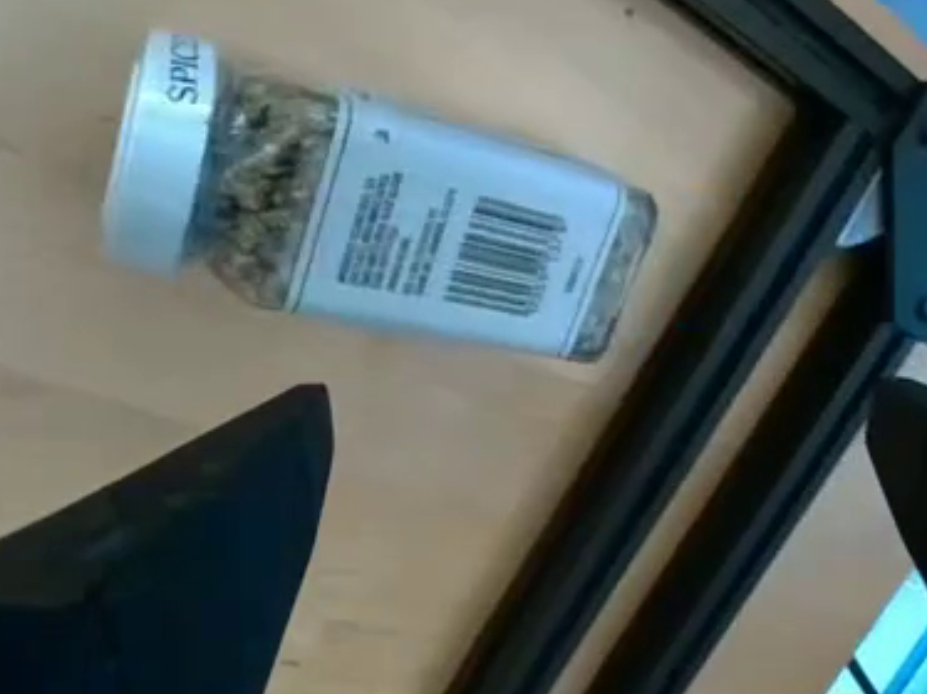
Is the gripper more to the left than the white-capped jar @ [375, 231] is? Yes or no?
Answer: no
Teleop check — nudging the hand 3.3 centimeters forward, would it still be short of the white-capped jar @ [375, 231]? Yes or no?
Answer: yes
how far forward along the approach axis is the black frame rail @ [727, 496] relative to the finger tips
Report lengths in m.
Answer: 0.131
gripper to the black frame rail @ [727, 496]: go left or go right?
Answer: right
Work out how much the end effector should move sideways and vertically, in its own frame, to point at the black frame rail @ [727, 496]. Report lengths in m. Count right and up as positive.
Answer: 0.058, -0.100
